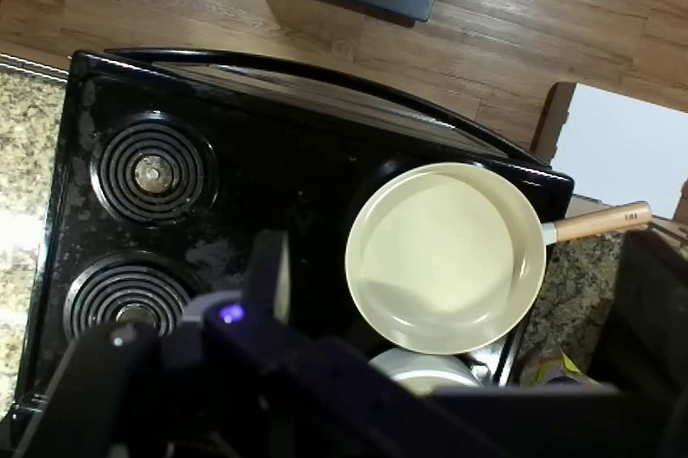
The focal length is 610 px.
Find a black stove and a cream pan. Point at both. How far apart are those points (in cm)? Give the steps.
Black stove: at (297, 147), depth ≈ 79.1 cm
Cream pan: at (439, 256), depth ≈ 82.9 cm
Difference across the image ≈ 23.8 cm
Depth difference = 82.9 - 79.1 = 3.8 cm
Total distance = √(difference across the image² + depth difference²) = √(23.8² + 3.8²) = 24.1 cm
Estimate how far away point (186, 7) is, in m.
2.02
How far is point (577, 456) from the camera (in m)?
0.08
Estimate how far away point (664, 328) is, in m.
0.14
